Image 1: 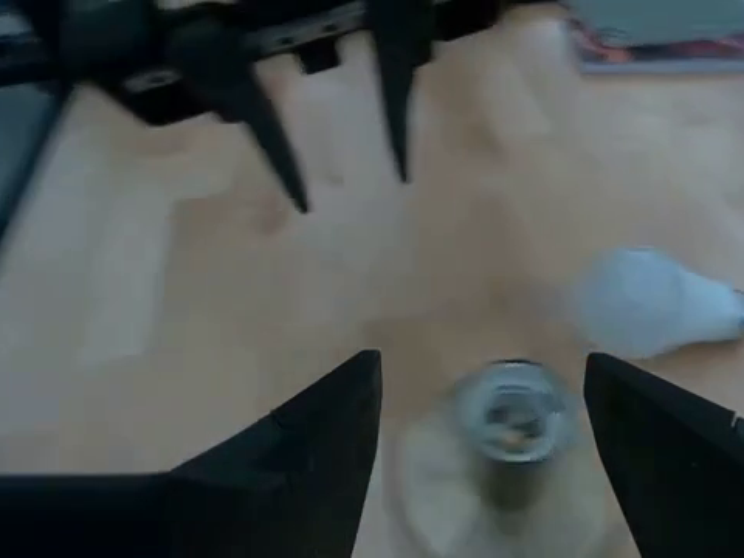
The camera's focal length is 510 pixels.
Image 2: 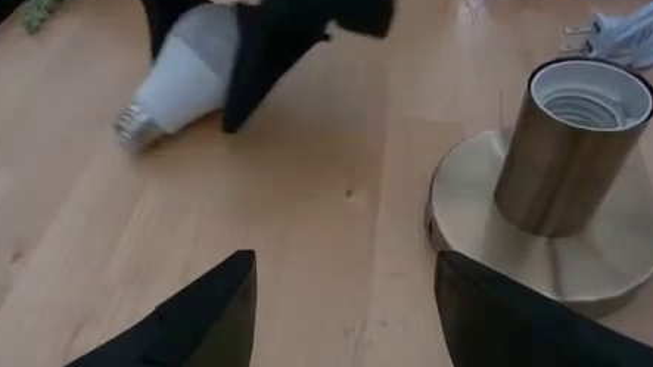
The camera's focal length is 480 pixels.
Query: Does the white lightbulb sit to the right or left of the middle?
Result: left
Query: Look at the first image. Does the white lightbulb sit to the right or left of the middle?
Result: right
